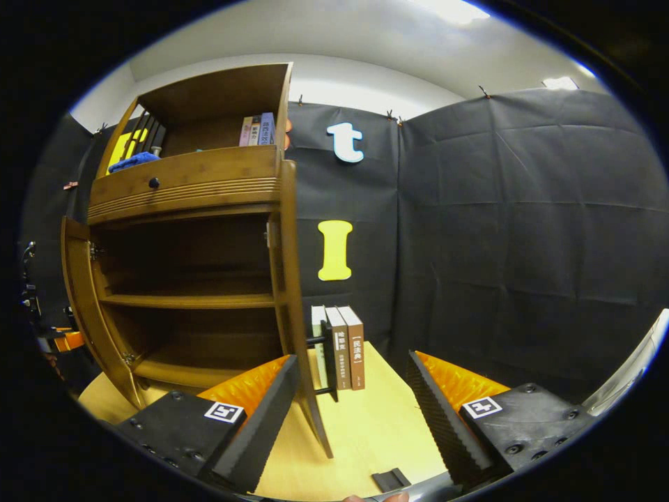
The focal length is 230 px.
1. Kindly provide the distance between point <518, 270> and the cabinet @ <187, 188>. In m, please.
My estimate is 0.712 m.
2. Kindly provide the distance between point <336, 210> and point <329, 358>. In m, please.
My estimate is 0.554 m.
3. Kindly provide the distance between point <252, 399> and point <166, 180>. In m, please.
My estimate is 0.336 m.
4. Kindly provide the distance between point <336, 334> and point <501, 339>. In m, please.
My estimate is 0.513 m.
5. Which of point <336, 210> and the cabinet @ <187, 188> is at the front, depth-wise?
It looks like the cabinet @ <187, 188> is nearer.
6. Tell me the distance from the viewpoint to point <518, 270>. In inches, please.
Somewhere near 16.6 in.
